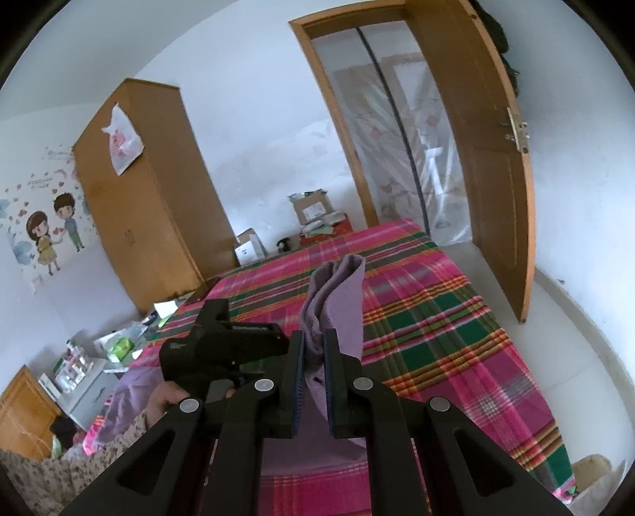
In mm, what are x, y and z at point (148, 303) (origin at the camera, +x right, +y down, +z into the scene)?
(-1225, 228, 1476)

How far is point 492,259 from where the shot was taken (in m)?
1.316

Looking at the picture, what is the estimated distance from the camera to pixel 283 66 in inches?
46.14

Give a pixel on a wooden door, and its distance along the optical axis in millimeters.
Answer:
[488,178], 1047 millimeters

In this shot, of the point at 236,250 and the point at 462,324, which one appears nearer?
the point at 462,324

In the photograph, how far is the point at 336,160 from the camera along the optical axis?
1445mm

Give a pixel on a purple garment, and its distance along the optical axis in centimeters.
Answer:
(341, 285), 14.9 centimeters

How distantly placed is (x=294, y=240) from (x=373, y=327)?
1.437 meters

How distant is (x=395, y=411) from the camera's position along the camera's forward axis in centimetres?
6.4

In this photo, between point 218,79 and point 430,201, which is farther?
point 430,201

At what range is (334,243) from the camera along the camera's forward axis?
724 millimetres

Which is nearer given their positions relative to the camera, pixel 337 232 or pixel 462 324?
pixel 462 324

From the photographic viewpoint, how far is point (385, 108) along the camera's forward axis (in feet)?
4.772

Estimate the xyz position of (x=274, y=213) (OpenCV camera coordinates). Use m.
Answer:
(-0.293, -0.413, 1.662)

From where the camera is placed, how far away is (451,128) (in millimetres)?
1404

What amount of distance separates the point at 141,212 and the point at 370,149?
5.301ft

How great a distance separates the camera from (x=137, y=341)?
0.917 m

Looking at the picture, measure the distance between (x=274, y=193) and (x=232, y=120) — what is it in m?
0.618

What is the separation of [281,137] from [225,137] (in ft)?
1.357

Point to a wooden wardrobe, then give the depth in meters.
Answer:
(151, 206), 1.123 meters
